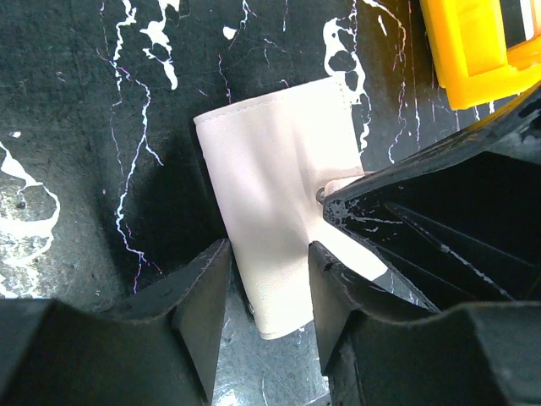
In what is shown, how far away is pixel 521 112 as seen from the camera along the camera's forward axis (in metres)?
0.064

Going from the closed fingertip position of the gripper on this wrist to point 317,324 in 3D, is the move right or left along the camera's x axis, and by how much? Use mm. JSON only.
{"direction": "right", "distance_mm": 19}

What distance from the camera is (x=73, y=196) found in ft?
0.406

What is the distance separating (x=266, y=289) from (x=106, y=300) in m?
0.067

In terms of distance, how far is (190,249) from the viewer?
146 millimetres

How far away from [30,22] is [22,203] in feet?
0.207

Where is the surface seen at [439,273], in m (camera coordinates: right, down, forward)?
(0.055, 0.022, 0.108)

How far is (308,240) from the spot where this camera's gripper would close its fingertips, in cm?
2.0

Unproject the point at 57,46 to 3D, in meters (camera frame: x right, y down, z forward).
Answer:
(-0.077, -0.057, 0.117)

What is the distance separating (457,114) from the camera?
8.49 inches

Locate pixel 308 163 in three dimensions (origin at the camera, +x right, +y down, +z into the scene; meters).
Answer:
(0.017, -0.019, 0.149)

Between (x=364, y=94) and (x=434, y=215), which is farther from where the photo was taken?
(x=364, y=94)

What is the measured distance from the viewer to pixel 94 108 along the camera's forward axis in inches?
4.88

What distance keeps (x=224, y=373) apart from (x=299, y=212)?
0.284 ft

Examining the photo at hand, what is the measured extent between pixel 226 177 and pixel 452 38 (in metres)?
0.131

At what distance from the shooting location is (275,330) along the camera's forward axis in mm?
155

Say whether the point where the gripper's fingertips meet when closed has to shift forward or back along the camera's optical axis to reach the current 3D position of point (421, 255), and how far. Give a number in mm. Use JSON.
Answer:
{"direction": "back", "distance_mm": 39}

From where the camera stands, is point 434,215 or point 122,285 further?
point 122,285

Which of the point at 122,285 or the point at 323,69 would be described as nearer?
the point at 122,285

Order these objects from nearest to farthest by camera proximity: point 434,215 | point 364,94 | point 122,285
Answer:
1. point 434,215
2. point 122,285
3. point 364,94

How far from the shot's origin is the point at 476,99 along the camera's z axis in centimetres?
16.7

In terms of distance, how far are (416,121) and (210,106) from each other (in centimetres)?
12.8

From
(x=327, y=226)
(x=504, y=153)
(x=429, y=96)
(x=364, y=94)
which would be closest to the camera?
(x=504, y=153)

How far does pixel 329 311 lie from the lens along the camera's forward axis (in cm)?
9.9

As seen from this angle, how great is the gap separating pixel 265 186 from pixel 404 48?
0.124 metres

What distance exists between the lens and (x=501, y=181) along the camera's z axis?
0.262 ft

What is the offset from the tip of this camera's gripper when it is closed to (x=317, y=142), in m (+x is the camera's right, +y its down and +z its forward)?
(0.023, -0.048, 0.001)
